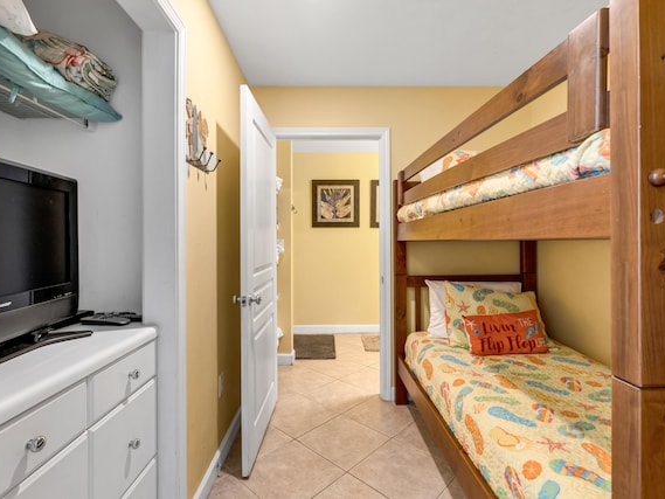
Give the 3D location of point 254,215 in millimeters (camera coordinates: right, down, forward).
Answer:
(-431, -186, 1936)

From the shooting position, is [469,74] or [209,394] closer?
[209,394]

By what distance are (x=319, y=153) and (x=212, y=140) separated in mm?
2862

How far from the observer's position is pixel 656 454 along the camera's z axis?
0.58m

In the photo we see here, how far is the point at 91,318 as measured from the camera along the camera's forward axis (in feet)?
4.31

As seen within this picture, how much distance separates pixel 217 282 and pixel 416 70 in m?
1.92

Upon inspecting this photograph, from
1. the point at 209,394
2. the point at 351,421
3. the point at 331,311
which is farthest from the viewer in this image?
the point at 331,311

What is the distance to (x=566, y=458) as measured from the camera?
102 centimetres

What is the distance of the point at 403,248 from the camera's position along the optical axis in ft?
8.59

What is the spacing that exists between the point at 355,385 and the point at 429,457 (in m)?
1.04

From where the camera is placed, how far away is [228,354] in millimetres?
2166

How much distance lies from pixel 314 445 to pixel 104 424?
1.36m

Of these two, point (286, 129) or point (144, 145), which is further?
point (286, 129)

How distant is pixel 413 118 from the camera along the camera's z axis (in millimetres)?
2720

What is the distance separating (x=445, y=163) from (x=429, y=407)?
51.0 inches

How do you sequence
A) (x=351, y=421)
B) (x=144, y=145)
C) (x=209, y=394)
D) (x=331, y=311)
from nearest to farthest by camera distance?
(x=144, y=145), (x=209, y=394), (x=351, y=421), (x=331, y=311)

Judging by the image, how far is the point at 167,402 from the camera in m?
1.35

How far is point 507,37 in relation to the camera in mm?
2093

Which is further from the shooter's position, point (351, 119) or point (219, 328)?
point (351, 119)

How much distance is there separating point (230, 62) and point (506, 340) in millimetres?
2333

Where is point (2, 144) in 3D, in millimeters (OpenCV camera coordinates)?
(-1256, -401, 1319)

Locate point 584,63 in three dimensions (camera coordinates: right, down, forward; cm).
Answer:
(52, -38, 75)

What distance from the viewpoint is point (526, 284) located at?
2.72m
